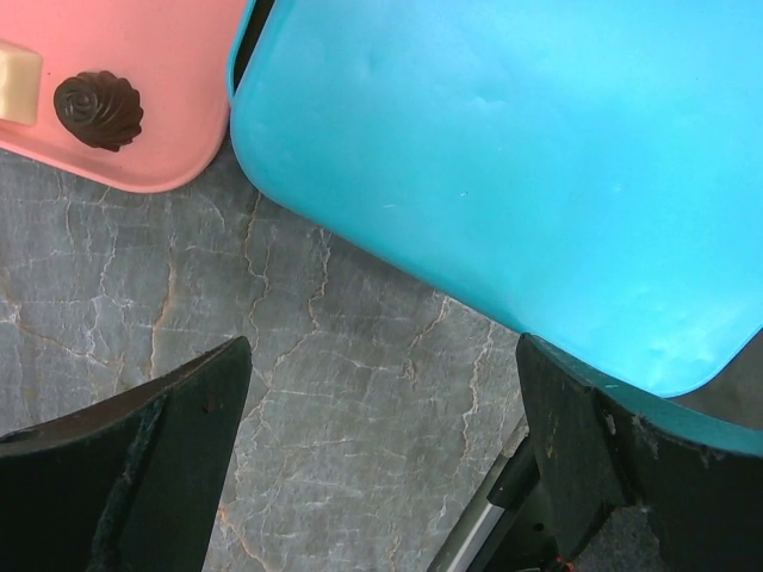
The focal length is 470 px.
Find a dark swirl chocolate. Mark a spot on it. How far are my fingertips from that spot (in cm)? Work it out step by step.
Where the fingertips would meet: at (383, 346), depth ≈ 14.9 cm
Dark swirl chocolate: at (97, 104), depth ≈ 16.6 cm
Forward = object depth - fingertip depth = 16.6 - 14.9 = 1.7 cm
Right of the fingertips ≈ -10.3 cm
Down from the fingertips ≈ -8.5 cm
Straight-line distance = √(forward² + right² + down²) = √(1.7² + (-10.3)² + (-8.5)²) = 13.5 cm
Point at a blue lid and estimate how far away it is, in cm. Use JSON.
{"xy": [546, 157], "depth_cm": 12.7}
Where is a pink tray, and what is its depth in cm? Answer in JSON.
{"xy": [165, 44], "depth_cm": 17.6}
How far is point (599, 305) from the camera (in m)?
0.144
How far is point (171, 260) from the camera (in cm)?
20.4
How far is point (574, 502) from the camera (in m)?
0.105
